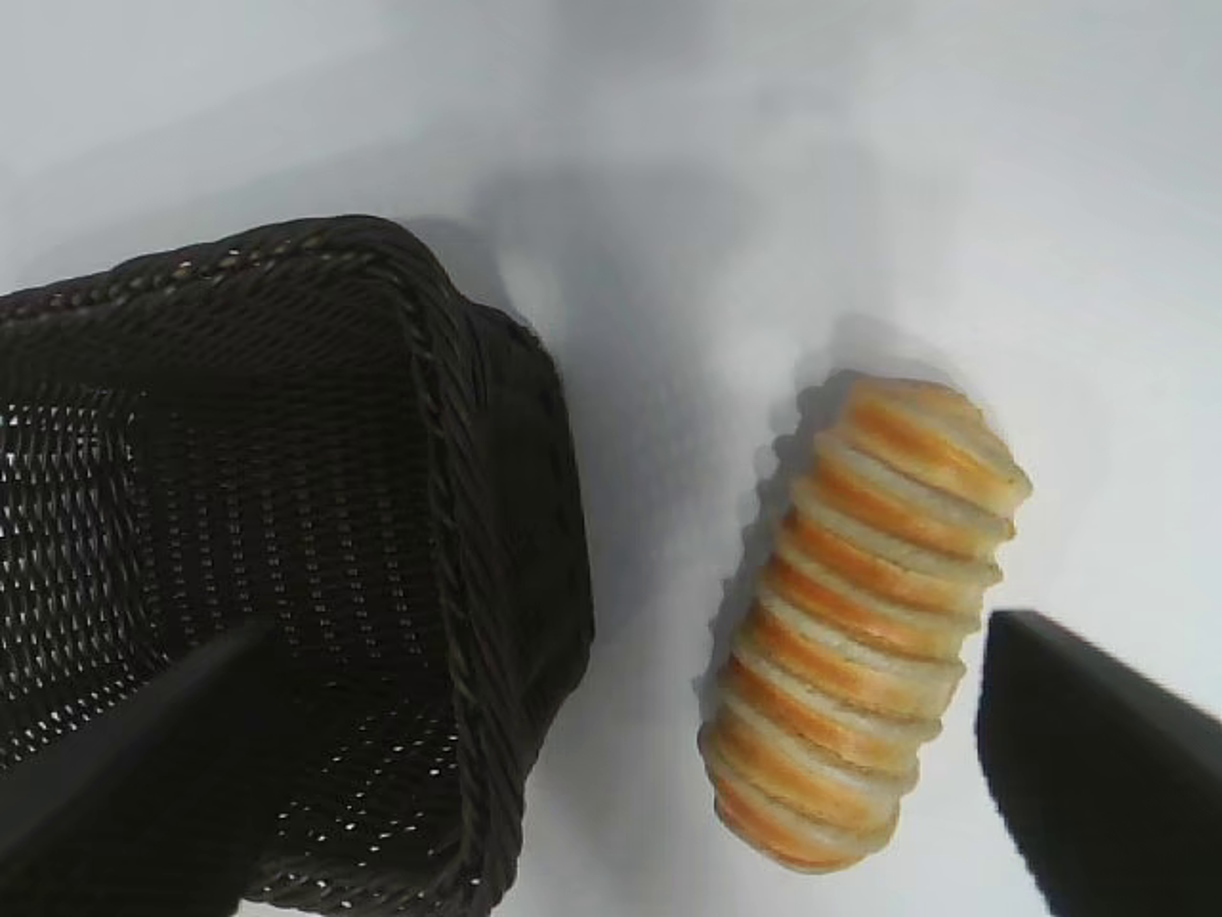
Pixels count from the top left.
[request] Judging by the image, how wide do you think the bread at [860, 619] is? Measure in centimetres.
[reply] 6.1 centimetres
